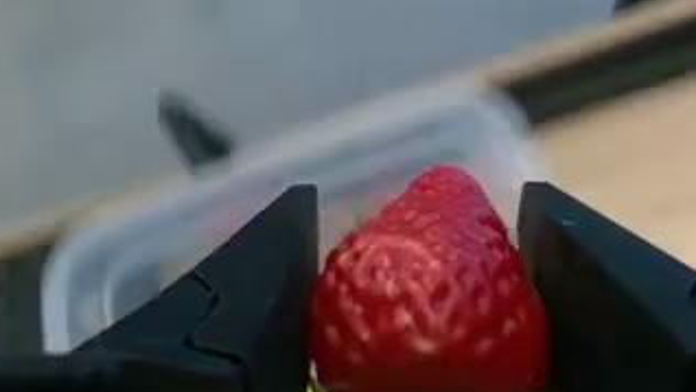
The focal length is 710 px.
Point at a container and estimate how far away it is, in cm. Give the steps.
Location: (449, 125)
Edges: (45, 276), (525, 139)
Apparent span = sqrt((525 - 45)^2 + (276 - 139)^2) = 499 px
Physical span ≈ 18.4 cm
Depth = focal length * physical span / apparent span = 710 * 18.4 / 499 = 26.2 cm
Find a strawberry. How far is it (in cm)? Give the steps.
Location: (430, 329)
Edges: (314, 295), (533, 289)
Apparent span = sqrt((533 - 314)^2 + (295 - 289)^2) = 219 px
Physical span ≈ 2.6 cm
Depth = focal length * physical span / apparent span = 710 * 2.6 / 219 = 8.4 cm
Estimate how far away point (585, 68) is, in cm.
31.8
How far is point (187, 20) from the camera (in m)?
1.440
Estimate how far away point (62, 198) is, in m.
1.331
